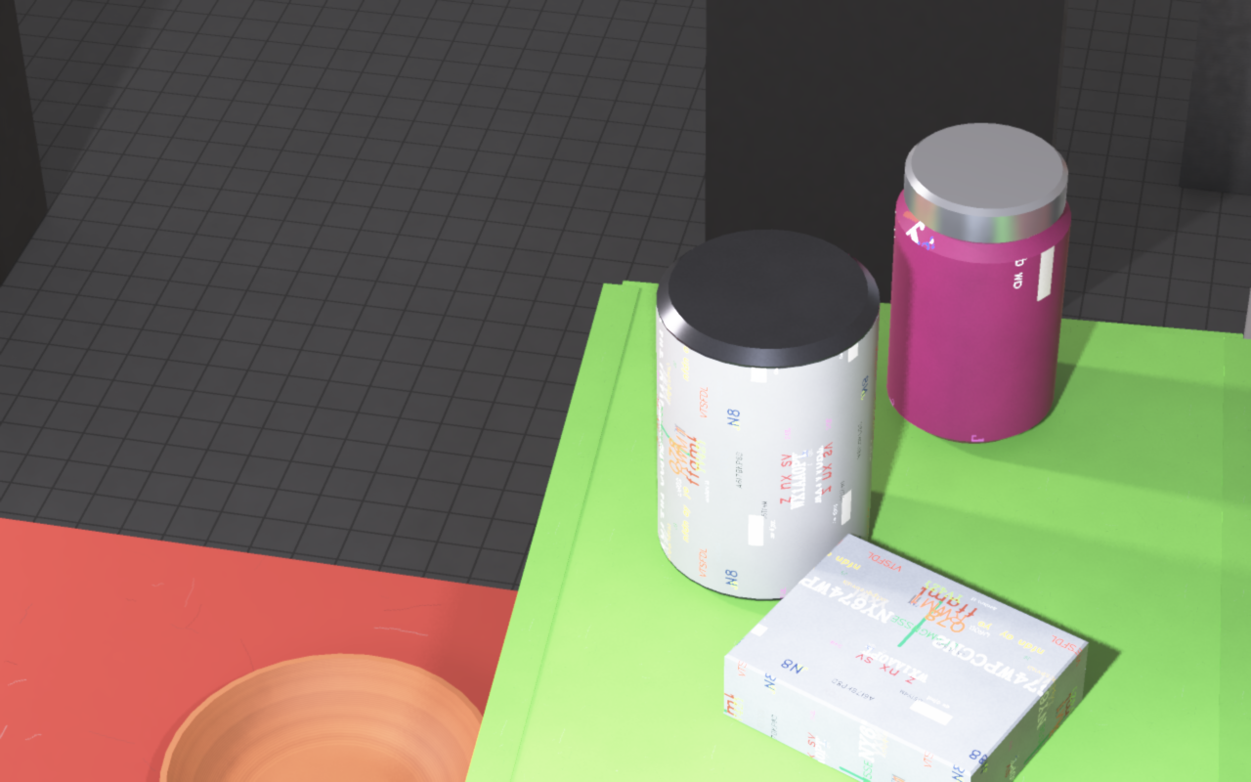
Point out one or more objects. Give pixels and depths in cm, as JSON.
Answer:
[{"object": "box", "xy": [903, 673], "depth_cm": 98.4}, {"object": "jar", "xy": [978, 282], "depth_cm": 106.3}]

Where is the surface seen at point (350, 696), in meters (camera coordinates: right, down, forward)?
(-0.127, 0.141, 1.414)

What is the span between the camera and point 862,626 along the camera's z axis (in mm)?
1001

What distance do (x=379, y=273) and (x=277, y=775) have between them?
1.720 meters

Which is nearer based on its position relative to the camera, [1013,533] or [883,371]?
[1013,533]

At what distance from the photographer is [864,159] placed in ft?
9.593

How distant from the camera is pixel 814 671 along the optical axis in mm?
985

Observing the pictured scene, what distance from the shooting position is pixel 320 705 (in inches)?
55.64

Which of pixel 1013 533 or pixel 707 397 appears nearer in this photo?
pixel 707 397

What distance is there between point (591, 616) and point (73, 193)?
2.246 metres

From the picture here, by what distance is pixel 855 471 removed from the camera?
102.9 centimetres

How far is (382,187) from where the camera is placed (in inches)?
126.10

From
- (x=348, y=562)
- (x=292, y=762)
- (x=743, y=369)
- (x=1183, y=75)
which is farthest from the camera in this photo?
(x=1183, y=75)

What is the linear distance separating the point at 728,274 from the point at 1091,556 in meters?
0.169

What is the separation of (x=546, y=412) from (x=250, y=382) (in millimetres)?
291

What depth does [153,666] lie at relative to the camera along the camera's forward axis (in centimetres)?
145.5

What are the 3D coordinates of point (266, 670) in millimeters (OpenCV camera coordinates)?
(-166, 129, 1409)

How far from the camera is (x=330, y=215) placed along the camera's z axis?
10.381ft
